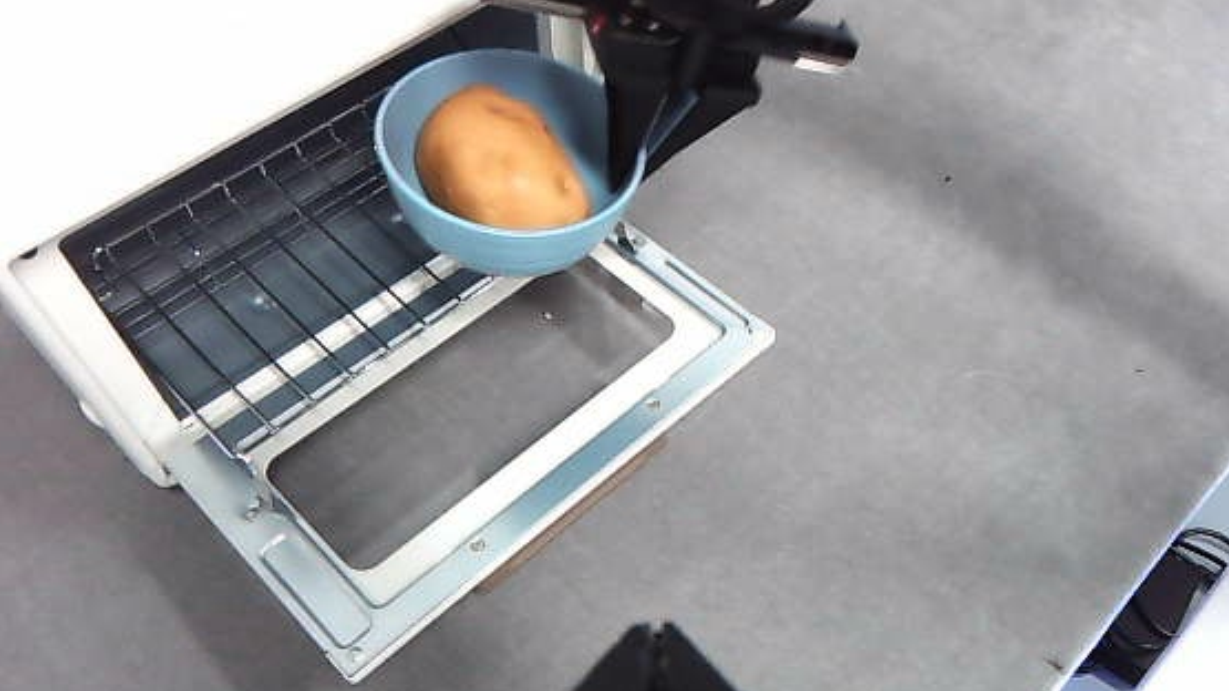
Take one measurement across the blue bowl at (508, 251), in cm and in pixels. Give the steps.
Real span: about 11.9 cm
Edge pixels: (445, 59), (573, 264)
Span in the image = sqrt((573 - 445)^2 + (264 - 59)^2) = 242 px
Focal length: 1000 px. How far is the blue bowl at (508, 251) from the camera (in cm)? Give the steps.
Distance = focal length * real span / span in the image = 1000 * 11.9 / 242 = 49.2 cm
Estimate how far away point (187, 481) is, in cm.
50.8
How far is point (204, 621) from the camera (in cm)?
51.9
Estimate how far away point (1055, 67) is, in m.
0.756
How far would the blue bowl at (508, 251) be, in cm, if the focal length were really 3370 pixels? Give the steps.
Distance = focal length * real span / span in the image = 3370 * 11.9 / 242 = 165.7 cm
